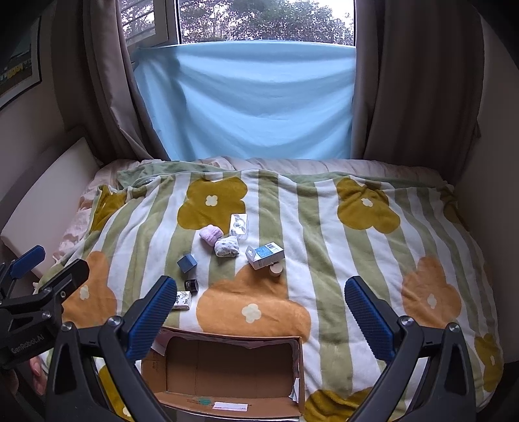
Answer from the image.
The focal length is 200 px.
To bring the tan jar over to the cardboard box at pixel [226, 373], does the robot need to move it down or up in the image?
Options: up | down
Answer: down
With respect to the picture, does the cardboard box at pixel [226, 373] head down or up to reach the carton at pixel [264, 255]?
Options: up | down
Answer: up
